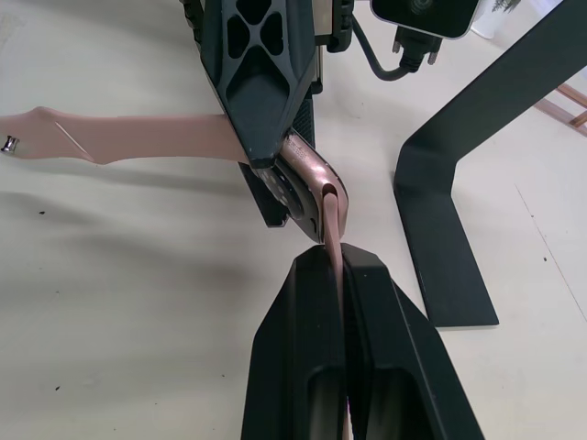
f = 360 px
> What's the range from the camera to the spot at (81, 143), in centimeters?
About 11.3 cm.
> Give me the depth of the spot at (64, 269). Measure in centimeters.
It's 13.6 cm away.
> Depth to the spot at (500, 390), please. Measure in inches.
Depth: 7.9 in.
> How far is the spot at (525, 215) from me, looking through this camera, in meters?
Roughly 0.311 m.
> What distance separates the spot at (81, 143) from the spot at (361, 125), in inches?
Roughly 7.8 in.
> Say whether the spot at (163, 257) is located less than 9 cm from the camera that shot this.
No
